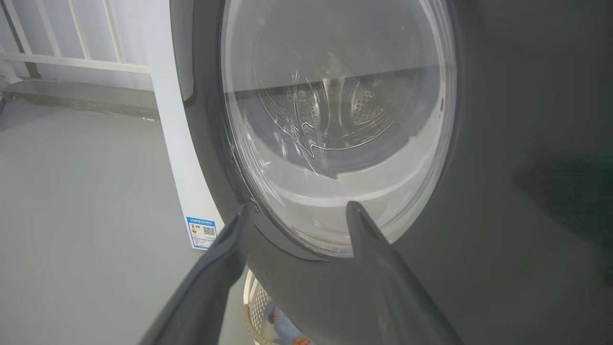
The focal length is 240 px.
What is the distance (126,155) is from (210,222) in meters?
0.664

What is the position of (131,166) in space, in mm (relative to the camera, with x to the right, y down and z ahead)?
(-654, -7, 876)

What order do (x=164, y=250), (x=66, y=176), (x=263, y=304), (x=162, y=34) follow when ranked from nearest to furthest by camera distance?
1. (x=162, y=34)
2. (x=263, y=304)
3. (x=164, y=250)
4. (x=66, y=176)

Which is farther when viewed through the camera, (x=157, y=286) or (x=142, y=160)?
(x=142, y=160)

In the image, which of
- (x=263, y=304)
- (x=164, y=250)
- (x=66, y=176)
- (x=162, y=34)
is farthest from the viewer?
(x=66, y=176)

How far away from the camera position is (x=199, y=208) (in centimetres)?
50.6

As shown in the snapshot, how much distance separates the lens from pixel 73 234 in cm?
59.9

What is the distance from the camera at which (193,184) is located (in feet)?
1.553

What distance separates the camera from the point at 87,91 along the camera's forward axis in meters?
1.088

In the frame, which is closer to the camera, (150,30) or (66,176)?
(150,30)

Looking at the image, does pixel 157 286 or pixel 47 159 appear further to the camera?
pixel 47 159

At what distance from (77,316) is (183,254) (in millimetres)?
222

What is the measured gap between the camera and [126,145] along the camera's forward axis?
0.970 m

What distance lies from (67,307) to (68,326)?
4.4 cm

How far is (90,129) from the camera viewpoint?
103.7cm

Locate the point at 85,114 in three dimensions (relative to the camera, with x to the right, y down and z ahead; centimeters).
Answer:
(-109.7, -27.0, 114.1)

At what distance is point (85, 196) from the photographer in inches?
28.33

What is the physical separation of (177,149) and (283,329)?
0.382m

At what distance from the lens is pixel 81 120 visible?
1.092 metres

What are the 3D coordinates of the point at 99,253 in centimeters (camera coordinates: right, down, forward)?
(-50.6, 21.0, 56.4)

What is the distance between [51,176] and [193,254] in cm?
64.2

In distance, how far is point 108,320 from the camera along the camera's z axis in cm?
44.8

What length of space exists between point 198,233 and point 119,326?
0.724ft
